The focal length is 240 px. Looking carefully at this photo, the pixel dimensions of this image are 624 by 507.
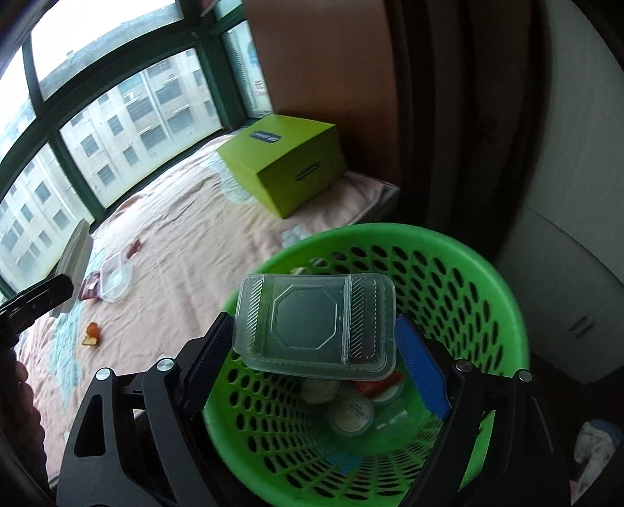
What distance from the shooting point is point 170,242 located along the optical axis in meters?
0.389

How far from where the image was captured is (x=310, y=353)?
106 millimetres

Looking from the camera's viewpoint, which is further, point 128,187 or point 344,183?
point 128,187

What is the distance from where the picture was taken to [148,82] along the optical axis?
0.517m

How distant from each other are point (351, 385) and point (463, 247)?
0.249 metres

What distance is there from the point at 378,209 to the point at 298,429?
0.318 m

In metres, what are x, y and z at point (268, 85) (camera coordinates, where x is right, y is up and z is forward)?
(-0.092, 0.335, 0.394)

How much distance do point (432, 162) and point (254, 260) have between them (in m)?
0.325

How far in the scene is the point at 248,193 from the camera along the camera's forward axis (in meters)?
0.435

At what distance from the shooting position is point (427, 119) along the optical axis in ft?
0.931

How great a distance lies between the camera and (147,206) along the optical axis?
1.775 feet

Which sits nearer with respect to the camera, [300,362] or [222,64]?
[300,362]

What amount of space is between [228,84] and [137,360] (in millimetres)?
895

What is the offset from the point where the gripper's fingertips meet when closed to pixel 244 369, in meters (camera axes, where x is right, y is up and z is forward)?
(-0.070, -0.080, 0.081)

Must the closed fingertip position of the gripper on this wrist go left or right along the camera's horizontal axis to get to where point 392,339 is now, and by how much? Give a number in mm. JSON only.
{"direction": "right", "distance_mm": 36}

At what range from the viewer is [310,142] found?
1.013ft

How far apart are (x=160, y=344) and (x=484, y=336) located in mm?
364

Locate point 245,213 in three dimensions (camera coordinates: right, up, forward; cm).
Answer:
(-11.3, 6.4, 38.4)

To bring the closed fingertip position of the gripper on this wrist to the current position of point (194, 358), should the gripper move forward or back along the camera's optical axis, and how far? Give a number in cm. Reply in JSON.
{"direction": "back", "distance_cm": 5.3}

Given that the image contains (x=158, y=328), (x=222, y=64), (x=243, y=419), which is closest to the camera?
(x=243, y=419)

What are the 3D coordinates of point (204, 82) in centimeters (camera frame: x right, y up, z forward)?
(-41.1, 63.5, 66.6)

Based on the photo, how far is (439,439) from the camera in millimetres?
42

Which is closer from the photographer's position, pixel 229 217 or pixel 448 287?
pixel 448 287

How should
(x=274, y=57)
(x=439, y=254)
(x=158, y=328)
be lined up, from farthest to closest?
(x=274, y=57) > (x=158, y=328) > (x=439, y=254)

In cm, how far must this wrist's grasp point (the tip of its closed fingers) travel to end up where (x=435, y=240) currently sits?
15.4

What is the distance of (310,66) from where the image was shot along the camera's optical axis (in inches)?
11.58

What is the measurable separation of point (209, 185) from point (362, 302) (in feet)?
1.652
